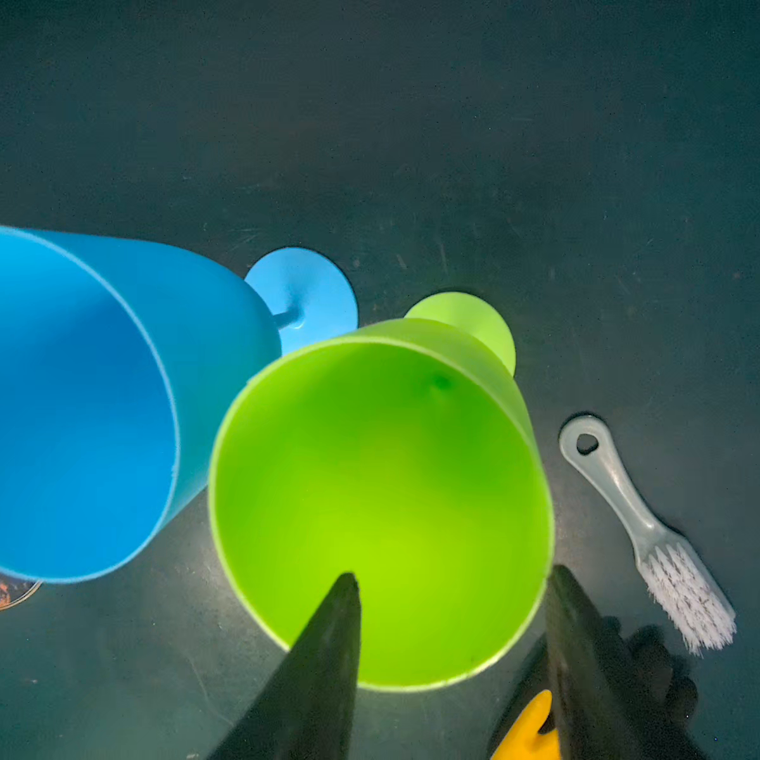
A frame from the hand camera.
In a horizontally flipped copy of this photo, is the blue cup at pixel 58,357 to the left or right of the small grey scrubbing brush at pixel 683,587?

right

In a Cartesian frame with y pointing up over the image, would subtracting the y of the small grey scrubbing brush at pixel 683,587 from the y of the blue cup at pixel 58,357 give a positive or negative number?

positive

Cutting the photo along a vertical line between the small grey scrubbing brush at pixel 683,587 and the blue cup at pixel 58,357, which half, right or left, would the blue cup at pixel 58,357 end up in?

left

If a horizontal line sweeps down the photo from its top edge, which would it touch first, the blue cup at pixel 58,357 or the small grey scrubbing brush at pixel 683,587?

the blue cup

